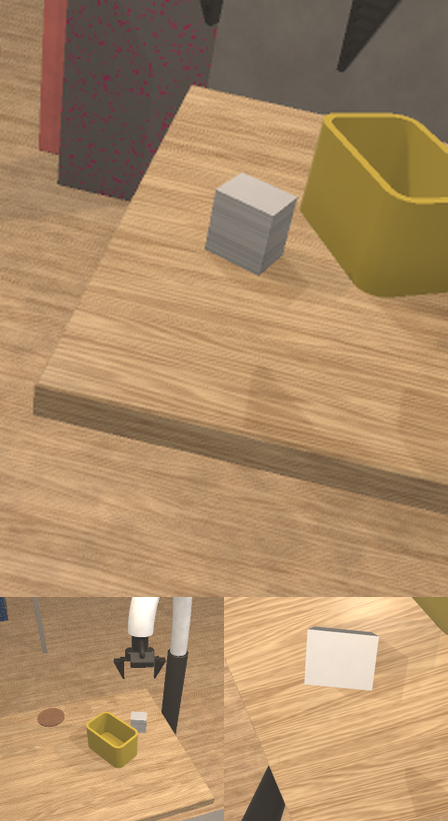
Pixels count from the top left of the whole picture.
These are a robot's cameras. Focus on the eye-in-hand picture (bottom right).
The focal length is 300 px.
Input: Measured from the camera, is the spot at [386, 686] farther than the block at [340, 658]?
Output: yes
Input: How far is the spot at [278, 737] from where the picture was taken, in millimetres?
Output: 301 mm.
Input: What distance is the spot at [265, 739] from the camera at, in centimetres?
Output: 30.2 cm or so.
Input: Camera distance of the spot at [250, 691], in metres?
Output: 0.287 m.
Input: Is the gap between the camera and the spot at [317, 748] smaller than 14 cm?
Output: no
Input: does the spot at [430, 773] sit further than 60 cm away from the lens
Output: no
